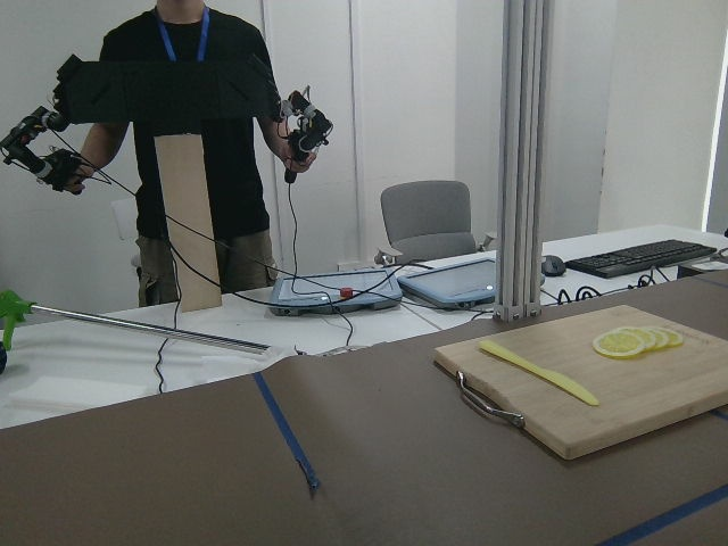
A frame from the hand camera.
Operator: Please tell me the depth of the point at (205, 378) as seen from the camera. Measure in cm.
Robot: 84.6 cm
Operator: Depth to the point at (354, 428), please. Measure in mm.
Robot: 533 mm
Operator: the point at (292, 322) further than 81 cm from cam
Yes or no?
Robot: yes
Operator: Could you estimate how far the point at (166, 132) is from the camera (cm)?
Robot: 111.4 cm
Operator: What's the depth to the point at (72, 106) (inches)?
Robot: 41.3 in
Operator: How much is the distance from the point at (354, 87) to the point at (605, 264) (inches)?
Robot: 65.7 in
